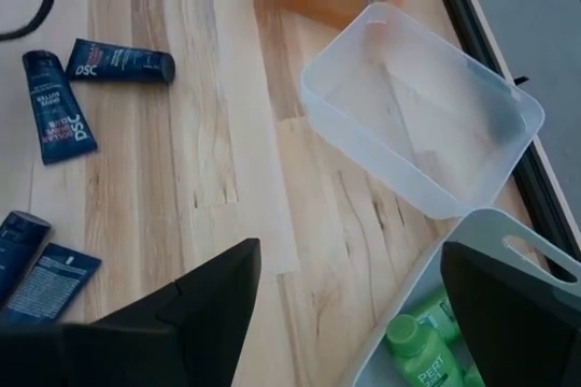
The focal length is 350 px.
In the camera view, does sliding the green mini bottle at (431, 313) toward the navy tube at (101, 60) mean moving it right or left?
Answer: left
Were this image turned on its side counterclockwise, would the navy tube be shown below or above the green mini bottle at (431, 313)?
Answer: below
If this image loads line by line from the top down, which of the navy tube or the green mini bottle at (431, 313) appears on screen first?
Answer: the navy tube
